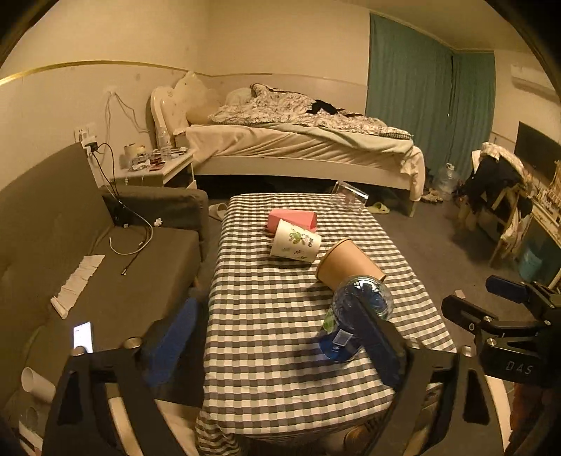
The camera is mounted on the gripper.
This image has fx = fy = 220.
Query: So how far is the surface at column 238, row 84 from the surface at column 328, row 196?
Result: About 8.5ft
Query: What margin of depth does the surface at column 238, row 84 have over the surface at column 169, row 81?
Result: About 3.2ft
Query: In terms of distance from the camera, does the surface at column 355, row 134 exceed the surface at column 354, row 203? Write 1 for yes and 0 for no.
Result: 1
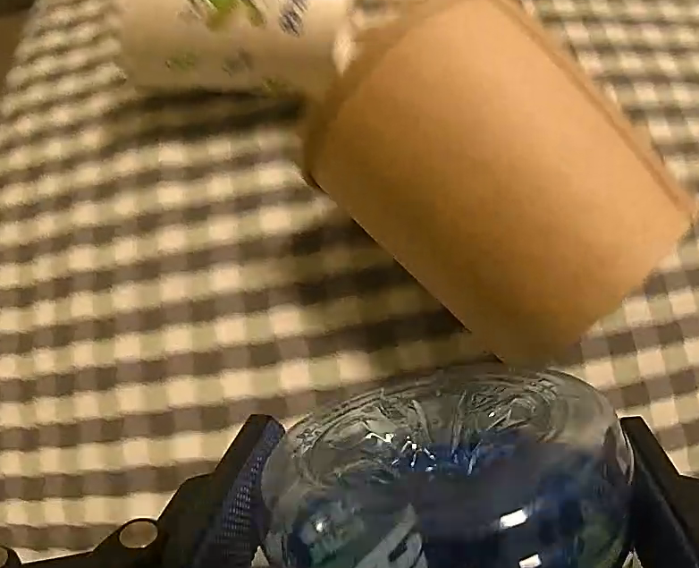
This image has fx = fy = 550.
Query: So how far is the surface at column 412, row 31 from the surface at column 347, row 280?
Result: About 0.3ft
Query: What margin of depth does the surface at column 347, row 280 have over the surface at column 155, row 564?
Result: About 0.4ft
Query: In terms of distance from the camera, does the surface at column 531, row 246 exceed the surface at column 12, row 36? Write 1 for yes and 0 for no.
Result: 0
